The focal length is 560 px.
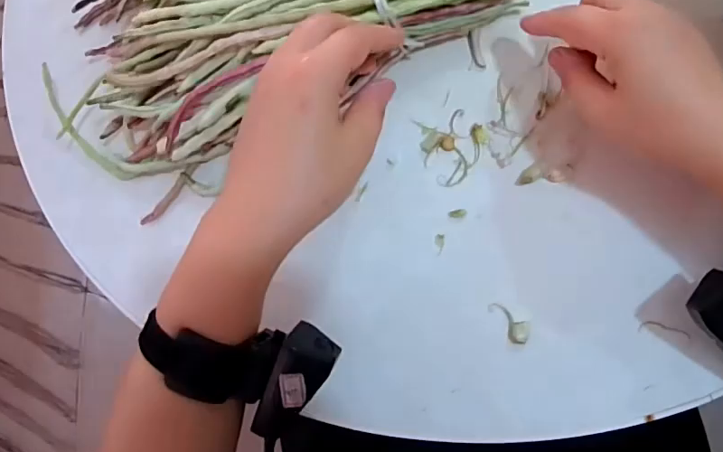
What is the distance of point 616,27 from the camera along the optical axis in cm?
24.1

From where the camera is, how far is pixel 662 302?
0.973ft

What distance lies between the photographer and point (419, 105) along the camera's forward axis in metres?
0.36

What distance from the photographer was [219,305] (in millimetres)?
269

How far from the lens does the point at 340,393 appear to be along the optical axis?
0.36m

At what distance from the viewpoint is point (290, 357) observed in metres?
0.29

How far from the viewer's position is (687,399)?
281 mm

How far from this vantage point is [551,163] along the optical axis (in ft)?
1.07
